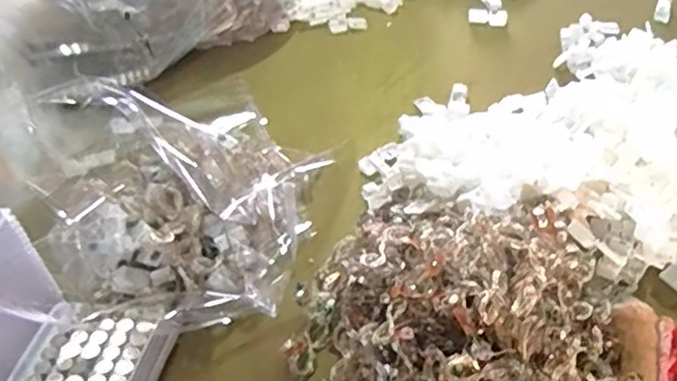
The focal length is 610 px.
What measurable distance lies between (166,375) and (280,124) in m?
0.337

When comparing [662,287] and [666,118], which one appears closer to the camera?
[662,287]

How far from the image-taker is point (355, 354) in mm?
471

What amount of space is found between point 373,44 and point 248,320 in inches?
18.17

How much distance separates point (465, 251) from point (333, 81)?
40.7cm

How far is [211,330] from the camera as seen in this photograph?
54.3cm

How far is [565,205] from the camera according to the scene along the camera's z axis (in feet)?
1.727

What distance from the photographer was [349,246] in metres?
0.557

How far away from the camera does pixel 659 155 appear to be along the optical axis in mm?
543

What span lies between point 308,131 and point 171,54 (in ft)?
0.745

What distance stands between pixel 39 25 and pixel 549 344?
0.682 metres

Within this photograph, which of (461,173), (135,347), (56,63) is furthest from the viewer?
(56,63)

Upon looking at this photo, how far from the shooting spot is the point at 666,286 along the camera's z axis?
501 mm

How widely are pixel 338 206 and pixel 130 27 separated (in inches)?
14.70

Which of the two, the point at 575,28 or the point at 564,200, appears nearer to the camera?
the point at 564,200

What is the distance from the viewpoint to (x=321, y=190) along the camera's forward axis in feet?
2.143

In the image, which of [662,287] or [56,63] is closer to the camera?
[662,287]

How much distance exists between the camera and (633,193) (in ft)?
1.718

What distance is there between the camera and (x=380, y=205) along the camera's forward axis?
0.608 metres

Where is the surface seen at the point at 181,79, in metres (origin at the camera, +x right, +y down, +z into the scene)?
(-0.203, -0.148, 0.833)

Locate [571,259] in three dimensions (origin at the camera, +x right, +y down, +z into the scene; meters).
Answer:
(0.185, 0.055, 0.466)

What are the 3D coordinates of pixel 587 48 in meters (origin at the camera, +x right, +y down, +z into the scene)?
(0.325, -0.185, 0.749)

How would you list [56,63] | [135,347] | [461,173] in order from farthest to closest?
[56,63]
[461,173]
[135,347]
